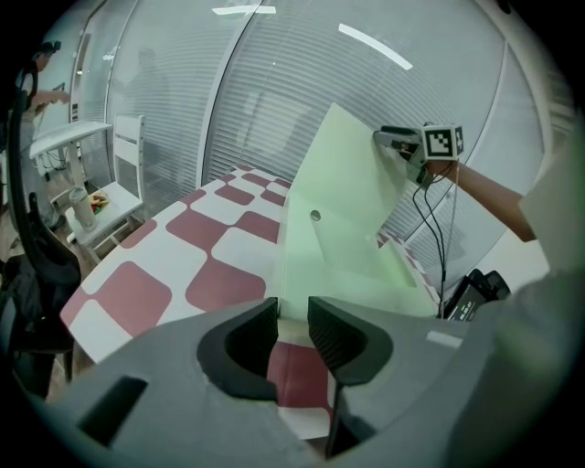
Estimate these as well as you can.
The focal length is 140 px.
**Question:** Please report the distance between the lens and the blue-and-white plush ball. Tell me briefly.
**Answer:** I don't see a blue-and-white plush ball.

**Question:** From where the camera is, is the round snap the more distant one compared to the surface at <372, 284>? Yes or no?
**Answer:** yes

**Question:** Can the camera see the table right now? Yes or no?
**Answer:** yes

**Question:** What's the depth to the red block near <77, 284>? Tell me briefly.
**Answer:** I don't see any red block in this image.

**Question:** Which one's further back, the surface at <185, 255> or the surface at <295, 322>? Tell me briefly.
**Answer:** I'd go with the surface at <185, 255>.

